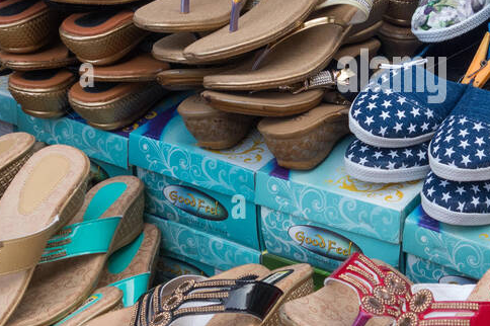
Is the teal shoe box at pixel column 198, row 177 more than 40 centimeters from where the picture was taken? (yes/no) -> Yes.
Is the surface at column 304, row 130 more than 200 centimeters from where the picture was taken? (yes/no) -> No.
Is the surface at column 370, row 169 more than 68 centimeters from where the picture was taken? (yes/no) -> Yes.
